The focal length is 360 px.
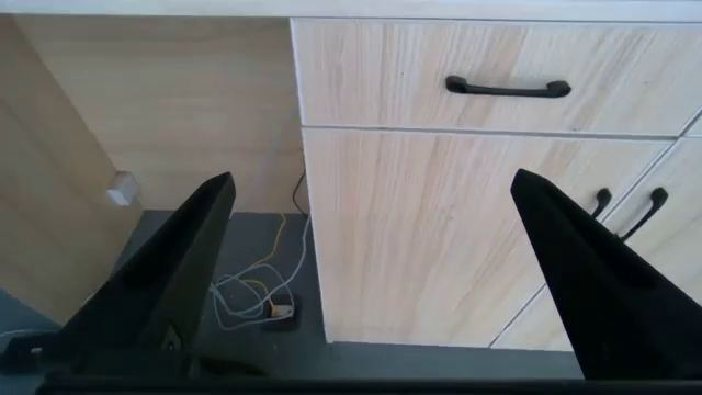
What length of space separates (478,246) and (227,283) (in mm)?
918

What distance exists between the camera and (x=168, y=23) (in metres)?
0.818

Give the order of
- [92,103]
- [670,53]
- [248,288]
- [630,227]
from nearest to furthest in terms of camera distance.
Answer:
1. [670,53]
2. [630,227]
3. [92,103]
4. [248,288]

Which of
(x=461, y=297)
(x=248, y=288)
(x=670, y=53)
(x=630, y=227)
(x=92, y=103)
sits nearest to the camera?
(x=670, y=53)

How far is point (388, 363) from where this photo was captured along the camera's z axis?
3.505 ft

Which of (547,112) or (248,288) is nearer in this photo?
(547,112)

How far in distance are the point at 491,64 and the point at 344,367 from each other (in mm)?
985

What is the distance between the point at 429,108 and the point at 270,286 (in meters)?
1.003

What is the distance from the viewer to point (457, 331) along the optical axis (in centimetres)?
95.4

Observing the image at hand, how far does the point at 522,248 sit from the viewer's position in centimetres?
58.6

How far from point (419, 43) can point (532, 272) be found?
522 mm

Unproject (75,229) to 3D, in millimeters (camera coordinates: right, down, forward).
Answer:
(-823, 98, 1066)

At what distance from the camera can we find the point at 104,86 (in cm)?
94.7

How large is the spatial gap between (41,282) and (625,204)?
1.321 meters

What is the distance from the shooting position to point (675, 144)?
0.404 meters

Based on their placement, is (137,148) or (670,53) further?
(137,148)

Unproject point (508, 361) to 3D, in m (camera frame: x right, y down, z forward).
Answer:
(0.468, 0.489, 1.064)

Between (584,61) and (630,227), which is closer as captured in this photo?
(584,61)

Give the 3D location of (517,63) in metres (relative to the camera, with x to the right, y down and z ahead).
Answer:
(0.149, -0.120, 0.320)

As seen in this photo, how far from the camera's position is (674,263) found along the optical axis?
64.5cm

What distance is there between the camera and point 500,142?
0.396 m

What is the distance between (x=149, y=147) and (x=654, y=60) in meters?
1.209

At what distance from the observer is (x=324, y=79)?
1.100 feet
